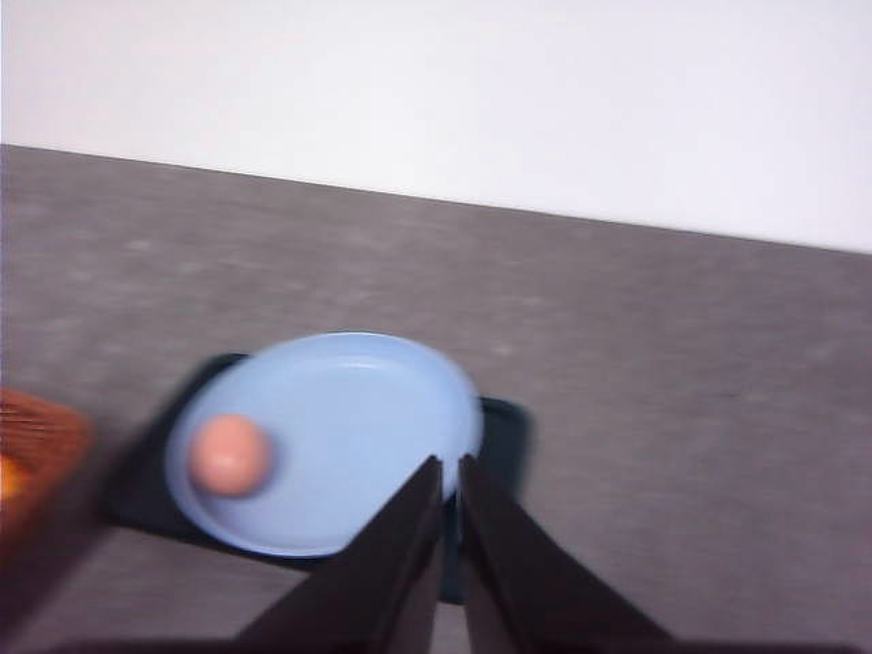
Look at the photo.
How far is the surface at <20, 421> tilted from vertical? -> ~23 degrees.
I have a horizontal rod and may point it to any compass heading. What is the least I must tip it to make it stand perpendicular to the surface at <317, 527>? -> ~88 degrees.
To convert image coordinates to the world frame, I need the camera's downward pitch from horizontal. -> ~37 degrees.
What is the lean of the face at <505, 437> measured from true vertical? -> ~82 degrees.
